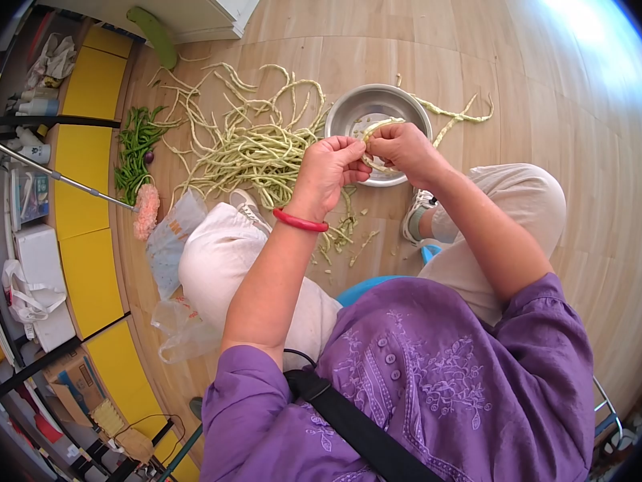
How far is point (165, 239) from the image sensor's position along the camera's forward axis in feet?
2.566

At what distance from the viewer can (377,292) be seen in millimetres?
426

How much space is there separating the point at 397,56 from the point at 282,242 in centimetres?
71.8

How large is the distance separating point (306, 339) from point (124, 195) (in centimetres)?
108.2

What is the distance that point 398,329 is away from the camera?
0.302 metres

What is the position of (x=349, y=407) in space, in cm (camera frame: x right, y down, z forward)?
(2.9, 17.0, 21.1)

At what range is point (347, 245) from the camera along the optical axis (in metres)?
0.749

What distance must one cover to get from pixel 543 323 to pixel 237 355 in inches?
14.03

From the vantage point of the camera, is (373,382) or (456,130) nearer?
(373,382)

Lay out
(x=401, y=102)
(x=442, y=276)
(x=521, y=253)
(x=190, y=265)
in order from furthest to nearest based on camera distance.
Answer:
(x=401, y=102)
(x=442, y=276)
(x=190, y=265)
(x=521, y=253)

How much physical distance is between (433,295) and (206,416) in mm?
342

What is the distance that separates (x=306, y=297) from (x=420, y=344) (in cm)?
21.0

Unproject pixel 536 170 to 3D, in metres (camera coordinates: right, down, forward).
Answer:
(0.318, -0.103, 0.248)

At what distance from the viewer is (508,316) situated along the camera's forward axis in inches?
9.39

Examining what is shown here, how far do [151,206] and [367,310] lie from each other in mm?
849

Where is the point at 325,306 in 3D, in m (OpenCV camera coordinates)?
(0.008, 0.118, 0.434)

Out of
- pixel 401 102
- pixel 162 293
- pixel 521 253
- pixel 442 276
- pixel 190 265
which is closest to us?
pixel 521 253

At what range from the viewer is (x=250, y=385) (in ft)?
0.722

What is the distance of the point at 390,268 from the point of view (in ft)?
2.446

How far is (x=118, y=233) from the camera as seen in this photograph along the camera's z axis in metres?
0.978

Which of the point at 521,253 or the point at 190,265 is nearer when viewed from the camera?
the point at 521,253

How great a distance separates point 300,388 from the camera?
10.91 inches
